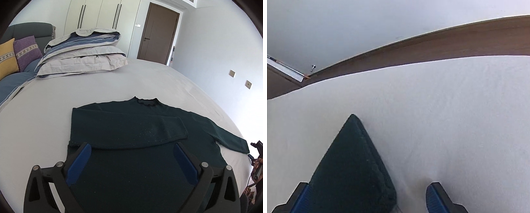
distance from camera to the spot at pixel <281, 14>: 1.30 metres
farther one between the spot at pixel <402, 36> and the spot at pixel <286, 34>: the spot at pixel <286, 34>
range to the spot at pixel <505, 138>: 0.12 metres
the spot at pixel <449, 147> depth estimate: 0.14 metres
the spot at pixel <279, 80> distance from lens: 2.41 metres
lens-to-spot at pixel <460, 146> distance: 0.14 metres
